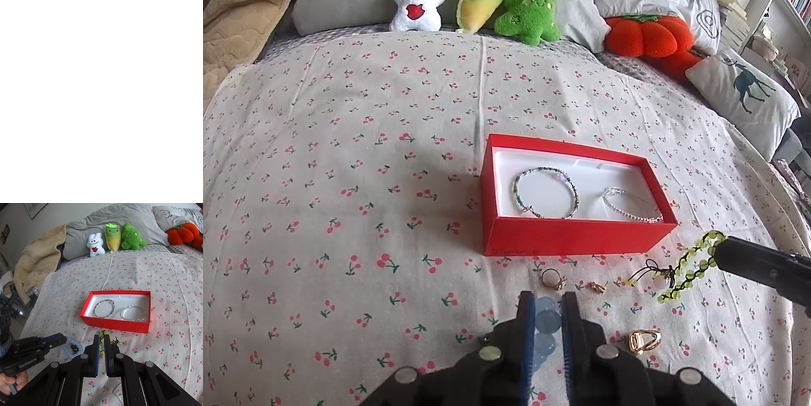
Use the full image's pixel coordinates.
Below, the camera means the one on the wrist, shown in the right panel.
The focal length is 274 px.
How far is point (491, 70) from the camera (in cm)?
35.9
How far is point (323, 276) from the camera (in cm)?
15.6
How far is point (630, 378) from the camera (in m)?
0.07
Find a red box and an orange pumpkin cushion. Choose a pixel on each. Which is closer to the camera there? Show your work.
Red box: at (580, 237), depth ≈ 22.7 cm
Orange pumpkin cushion: at (651, 41), depth ≈ 64.1 cm
Compare the depths: 22.7 < 64.1
Closer to the camera: red box
